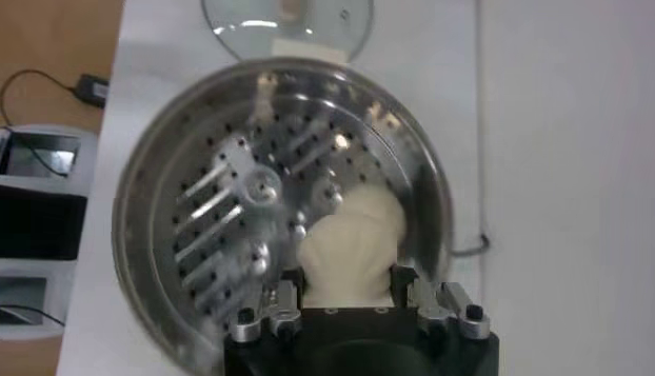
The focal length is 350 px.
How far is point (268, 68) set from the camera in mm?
327

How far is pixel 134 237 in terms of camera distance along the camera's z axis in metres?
0.30

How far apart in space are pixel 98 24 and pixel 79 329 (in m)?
1.22

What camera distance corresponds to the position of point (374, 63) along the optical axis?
1.910ft

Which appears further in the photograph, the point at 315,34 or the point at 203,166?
the point at 315,34

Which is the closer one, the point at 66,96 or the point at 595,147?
the point at 595,147

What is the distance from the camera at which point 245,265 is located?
35.5 centimetres

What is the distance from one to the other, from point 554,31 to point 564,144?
0.22 m

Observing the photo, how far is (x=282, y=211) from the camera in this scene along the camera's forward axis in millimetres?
370

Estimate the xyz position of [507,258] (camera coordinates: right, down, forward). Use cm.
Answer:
(28.7, 11.3, 54.6)

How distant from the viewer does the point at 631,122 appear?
2.039 ft

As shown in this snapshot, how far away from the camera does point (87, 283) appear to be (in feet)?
1.52

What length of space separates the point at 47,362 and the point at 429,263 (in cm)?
122.5

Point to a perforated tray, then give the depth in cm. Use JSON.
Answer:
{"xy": [204, 195], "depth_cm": 36.2}

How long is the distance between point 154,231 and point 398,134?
26.2 cm

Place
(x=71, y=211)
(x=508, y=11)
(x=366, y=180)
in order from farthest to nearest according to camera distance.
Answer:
(x=71, y=211)
(x=508, y=11)
(x=366, y=180)

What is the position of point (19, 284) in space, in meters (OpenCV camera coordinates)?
(-0.790, 0.248, 0.887)

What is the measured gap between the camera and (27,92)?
1.19 metres
